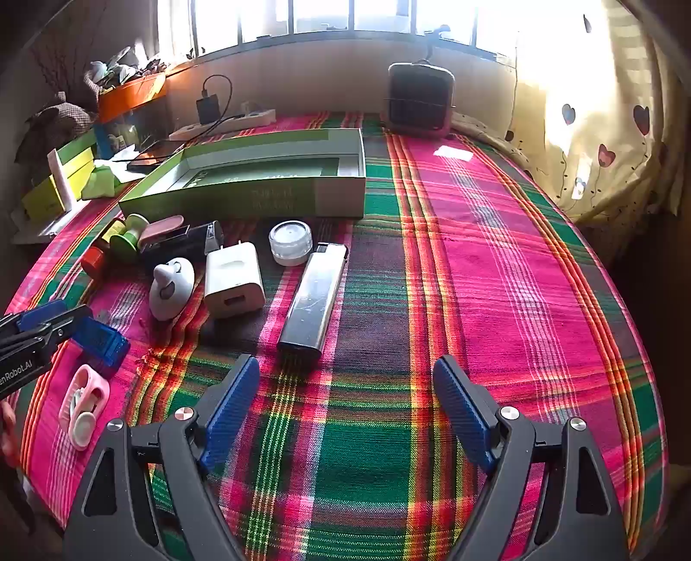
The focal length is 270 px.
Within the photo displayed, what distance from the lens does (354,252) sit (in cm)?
17.7

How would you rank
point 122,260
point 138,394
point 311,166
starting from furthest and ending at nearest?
1. point 311,166
2. point 122,260
3. point 138,394

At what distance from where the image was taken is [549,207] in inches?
9.58

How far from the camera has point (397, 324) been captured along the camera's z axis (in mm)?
138

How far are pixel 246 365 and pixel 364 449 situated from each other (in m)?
0.06

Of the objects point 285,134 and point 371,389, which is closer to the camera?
point 371,389

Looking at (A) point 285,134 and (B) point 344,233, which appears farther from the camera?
(A) point 285,134

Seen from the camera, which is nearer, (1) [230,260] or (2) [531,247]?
(1) [230,260]

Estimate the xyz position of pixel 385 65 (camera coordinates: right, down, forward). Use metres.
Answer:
(0.094, -0.505, 0.434)

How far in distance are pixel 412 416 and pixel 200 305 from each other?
0.437 feet

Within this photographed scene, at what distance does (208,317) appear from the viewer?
0.14 metres

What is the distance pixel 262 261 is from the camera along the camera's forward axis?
17.3cm

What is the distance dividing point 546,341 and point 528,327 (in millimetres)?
16

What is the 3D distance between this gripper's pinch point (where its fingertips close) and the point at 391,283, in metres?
0.06

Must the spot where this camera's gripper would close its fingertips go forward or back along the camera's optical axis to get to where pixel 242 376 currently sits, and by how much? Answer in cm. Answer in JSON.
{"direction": "back", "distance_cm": 3.6}

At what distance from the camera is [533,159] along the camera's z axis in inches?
16.43

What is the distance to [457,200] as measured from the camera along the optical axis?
0.23m

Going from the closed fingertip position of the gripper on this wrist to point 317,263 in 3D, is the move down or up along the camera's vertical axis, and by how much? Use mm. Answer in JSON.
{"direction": "up", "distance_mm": 52}

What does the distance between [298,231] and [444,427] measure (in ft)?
0.46

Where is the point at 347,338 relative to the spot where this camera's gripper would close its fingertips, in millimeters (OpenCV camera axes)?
(1, -12, 3)

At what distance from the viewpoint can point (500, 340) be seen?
5.06 inches

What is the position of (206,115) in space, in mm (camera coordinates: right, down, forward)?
(-312, -397, 449)

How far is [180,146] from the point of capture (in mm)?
399

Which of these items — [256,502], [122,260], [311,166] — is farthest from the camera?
[311,166]

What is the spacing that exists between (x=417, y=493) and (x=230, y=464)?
7.9cm

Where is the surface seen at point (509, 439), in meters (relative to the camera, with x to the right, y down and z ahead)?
(0.047, 0.042, 0.055)

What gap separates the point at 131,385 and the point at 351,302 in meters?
0.14
